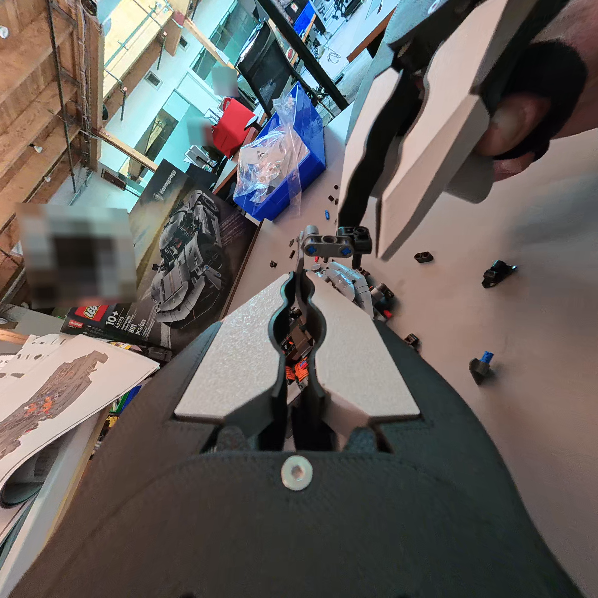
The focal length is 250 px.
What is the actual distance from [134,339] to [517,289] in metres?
0.606

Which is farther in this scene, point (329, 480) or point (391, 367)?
point (391, 367)

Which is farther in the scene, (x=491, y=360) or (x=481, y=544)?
(x=491, y=360)

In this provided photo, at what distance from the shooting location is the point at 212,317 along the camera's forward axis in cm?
61.3

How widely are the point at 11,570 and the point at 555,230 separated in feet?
1.865

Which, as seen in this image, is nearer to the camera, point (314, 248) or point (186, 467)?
point (186, 467)

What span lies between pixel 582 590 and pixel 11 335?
22.777 ft

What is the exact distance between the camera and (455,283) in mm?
221

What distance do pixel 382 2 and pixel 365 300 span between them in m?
1.875

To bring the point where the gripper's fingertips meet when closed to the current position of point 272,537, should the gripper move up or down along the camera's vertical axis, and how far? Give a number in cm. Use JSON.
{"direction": "down", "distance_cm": 5.5}

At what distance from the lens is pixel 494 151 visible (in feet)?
0.372

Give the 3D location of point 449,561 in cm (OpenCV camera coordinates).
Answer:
(2.4, 4.1, 3.9)

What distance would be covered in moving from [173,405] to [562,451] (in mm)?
199

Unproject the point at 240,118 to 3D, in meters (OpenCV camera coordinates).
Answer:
(-0.571, -1.755, 2.439)

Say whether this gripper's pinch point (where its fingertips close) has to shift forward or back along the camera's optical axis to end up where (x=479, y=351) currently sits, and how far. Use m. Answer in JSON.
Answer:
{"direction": "forward", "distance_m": 0.034}

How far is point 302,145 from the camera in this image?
1.636 ft

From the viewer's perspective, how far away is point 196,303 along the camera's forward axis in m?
0.591

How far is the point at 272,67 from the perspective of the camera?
1.959 m

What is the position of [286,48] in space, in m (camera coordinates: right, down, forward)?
(-0.141, -2.743, 2.743)

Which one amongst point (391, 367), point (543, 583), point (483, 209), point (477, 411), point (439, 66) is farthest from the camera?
point (483, 209)

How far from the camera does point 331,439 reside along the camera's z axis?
0.794 feet

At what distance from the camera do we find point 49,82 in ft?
14.516

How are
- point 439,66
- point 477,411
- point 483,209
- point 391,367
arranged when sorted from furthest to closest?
point 483,209
point 477,411
point 439,66
point 391,367

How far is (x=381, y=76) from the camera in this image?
14.0cm

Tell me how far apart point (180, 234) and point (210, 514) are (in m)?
0.616

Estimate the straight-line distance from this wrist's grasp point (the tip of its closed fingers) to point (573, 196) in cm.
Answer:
21.1

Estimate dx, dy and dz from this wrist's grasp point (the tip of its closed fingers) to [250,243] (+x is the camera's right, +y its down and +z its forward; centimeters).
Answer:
(-13.1, -13.5, 53.3)
